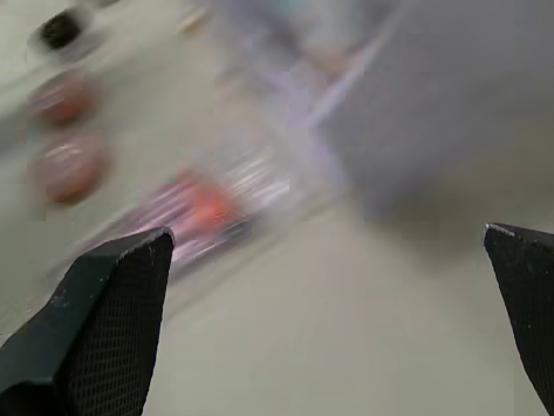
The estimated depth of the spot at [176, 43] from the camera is 39.1 centimetres.
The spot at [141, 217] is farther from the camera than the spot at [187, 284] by 4.3 centimetres.
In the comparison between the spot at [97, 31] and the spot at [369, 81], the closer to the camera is the spot at [369, 81].
